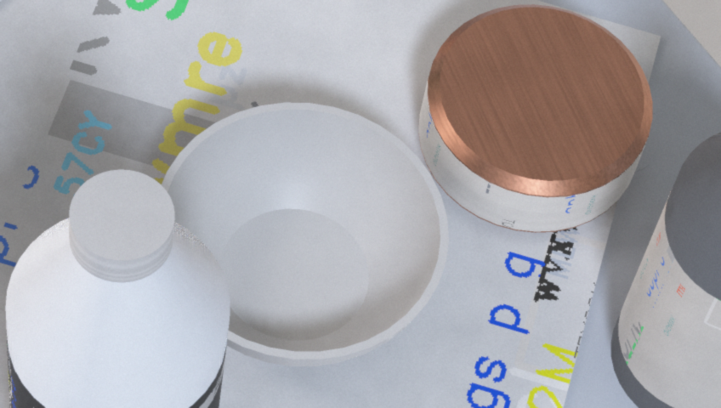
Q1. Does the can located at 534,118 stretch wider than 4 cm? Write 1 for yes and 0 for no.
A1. 1

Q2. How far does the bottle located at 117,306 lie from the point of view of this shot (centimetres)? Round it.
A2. 71 cm

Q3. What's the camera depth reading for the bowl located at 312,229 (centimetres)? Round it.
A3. 90 cm

